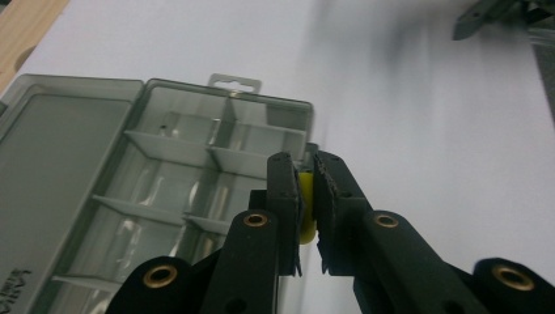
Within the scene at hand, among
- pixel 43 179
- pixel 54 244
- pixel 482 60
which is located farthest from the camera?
pixel 482 60

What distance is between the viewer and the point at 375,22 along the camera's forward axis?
12.04 inches

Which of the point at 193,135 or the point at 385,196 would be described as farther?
the point at 193,135

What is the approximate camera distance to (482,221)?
0.709 feet

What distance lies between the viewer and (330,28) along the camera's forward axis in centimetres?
30.3

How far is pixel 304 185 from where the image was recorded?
97mm

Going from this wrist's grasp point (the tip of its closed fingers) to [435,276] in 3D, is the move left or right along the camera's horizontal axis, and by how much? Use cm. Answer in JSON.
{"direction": "right", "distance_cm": 2.0}

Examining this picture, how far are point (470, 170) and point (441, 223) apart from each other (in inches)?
2.18

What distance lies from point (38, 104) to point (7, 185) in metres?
0.077

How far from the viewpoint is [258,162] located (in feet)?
0.665

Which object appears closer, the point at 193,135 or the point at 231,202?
the point at 231,202

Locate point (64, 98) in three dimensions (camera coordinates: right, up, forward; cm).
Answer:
(-19.3, 5.3, 25.5)

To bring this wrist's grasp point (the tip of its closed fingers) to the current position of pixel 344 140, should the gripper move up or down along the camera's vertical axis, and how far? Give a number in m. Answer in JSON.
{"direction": "up", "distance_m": 0.022}

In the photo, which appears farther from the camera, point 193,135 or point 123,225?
point 193,135

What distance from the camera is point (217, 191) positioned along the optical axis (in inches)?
8.79

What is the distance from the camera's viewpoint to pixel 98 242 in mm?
202

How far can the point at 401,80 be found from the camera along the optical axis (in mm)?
273

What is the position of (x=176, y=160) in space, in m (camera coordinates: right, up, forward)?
(-0.082, -0.002, 0.230)

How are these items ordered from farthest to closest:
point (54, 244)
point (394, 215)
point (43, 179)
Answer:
point (43, 179)
point (54, 244)
point (394, 215)

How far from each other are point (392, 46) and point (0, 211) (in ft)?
1.222

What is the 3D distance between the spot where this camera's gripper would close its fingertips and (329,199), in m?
0.034

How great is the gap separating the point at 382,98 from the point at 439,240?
0.130m

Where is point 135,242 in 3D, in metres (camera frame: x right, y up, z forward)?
(-0.104, -0.063, 0.207)

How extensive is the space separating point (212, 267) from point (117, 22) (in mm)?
339

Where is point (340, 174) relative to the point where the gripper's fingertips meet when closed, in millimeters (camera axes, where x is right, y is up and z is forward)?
(10, 2, -24)

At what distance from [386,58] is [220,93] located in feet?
0.574

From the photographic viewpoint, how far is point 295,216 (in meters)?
0.080
